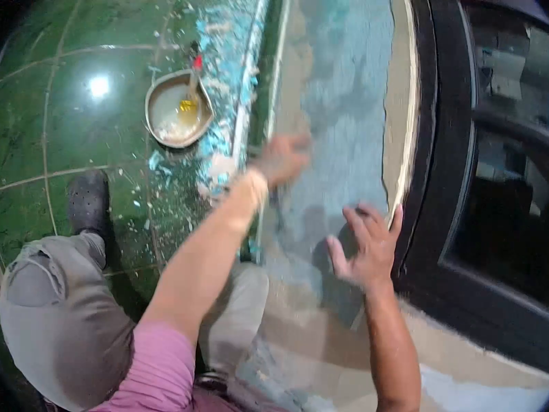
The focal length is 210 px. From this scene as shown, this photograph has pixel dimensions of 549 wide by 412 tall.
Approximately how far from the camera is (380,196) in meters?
0.320

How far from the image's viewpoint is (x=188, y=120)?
0.471m

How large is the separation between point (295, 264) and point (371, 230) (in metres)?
0.268

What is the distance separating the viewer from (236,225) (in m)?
0.300

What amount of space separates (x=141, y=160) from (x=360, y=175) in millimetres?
502

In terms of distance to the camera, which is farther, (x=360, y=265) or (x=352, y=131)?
(x=352, y=131)

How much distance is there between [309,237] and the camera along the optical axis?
0.469 meters

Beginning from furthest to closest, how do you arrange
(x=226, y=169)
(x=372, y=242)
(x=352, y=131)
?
(x=226, y=169) → (x=352, y=131) → (x=372, y=242)

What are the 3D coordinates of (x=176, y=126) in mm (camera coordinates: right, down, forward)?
(-247, -200, 465)

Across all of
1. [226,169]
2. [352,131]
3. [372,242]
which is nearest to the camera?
[372,242]

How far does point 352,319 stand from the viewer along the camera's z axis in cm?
39.2

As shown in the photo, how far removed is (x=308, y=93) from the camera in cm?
41.1

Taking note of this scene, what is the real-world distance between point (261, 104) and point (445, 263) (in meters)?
0.576

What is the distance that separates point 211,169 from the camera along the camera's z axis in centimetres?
58.4

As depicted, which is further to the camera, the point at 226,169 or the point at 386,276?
the point at 226,169

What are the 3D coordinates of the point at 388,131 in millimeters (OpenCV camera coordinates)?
(180, -119, 287)

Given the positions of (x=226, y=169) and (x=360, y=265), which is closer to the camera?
(x=360, y=265)

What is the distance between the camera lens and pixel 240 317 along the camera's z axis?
48.7 centimetres

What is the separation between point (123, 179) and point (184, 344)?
0.433m

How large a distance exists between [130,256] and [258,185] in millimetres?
468

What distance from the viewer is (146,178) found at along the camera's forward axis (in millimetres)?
477

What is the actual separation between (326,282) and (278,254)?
0.175 metres

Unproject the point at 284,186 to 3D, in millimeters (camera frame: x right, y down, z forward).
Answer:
(17, -33, 351)
